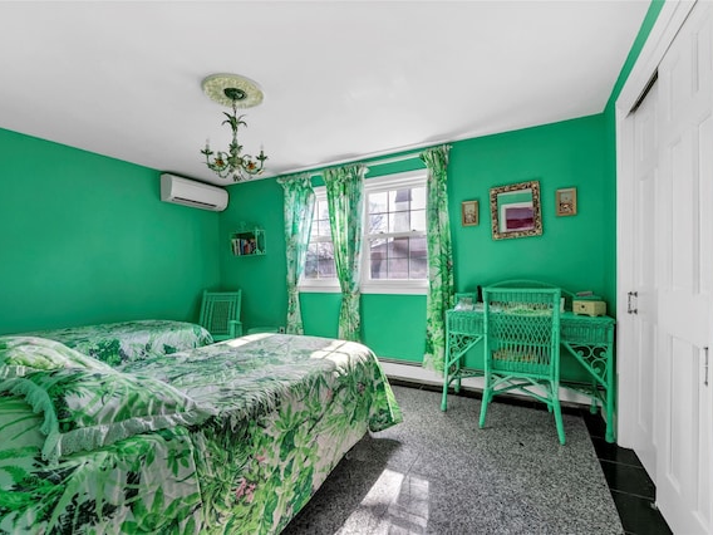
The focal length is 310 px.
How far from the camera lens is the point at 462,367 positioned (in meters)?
3.12

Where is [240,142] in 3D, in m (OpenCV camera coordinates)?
(-1.16, -1.24, 3.04)

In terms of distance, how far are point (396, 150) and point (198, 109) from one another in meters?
1.90

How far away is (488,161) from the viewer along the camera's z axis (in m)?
3.04

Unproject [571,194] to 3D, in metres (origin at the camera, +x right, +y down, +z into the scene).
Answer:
(1.83, -0.63, 2.73)

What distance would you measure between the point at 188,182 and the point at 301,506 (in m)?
3.79

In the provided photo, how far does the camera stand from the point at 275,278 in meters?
4.17

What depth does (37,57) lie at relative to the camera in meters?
1.77

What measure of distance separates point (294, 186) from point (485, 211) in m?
2.26

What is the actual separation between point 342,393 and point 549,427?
1.69 meters

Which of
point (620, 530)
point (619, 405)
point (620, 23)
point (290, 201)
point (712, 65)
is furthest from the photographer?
point (290, 201)

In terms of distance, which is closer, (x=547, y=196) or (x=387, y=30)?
(x=387, y=30)

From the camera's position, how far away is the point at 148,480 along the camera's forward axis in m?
0.78

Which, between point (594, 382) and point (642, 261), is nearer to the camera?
point (642, 261)

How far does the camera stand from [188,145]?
121 inches

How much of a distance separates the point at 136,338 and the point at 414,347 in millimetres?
2682

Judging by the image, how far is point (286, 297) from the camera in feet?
13.4

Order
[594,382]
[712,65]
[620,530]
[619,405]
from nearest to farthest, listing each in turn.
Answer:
[712,65]
[620,530]
[619,405]
[594,382]

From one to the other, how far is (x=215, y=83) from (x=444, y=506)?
2844 millimetres

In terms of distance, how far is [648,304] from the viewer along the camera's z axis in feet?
5.97

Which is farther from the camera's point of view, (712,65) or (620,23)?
(620,23)

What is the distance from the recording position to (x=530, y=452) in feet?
6.61

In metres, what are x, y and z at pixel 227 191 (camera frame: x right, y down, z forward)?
(-1.89, -1.11, 4.48)
